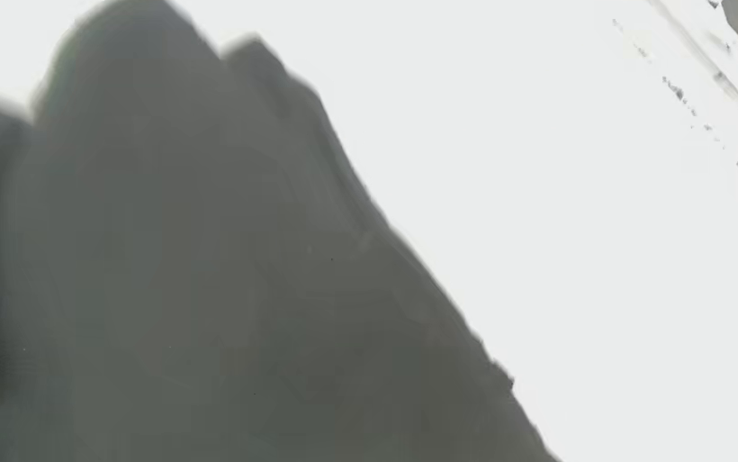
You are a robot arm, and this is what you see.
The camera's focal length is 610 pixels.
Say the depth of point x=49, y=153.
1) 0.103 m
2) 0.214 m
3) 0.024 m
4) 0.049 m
2

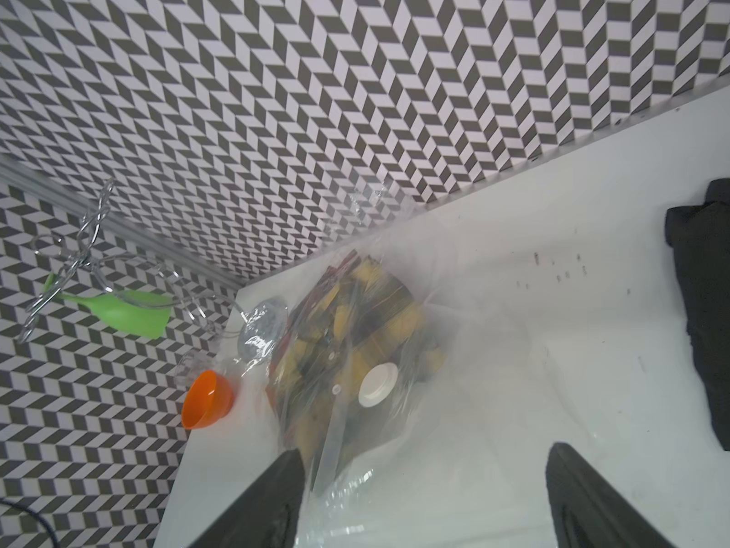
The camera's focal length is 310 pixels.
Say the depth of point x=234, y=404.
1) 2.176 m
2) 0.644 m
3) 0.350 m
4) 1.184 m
2

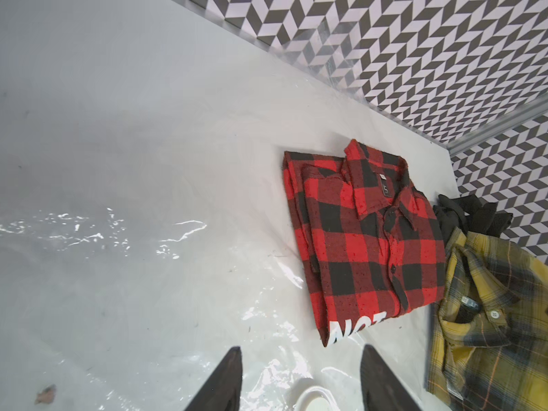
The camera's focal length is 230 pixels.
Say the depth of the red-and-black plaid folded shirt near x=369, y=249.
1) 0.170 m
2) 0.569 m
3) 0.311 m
3

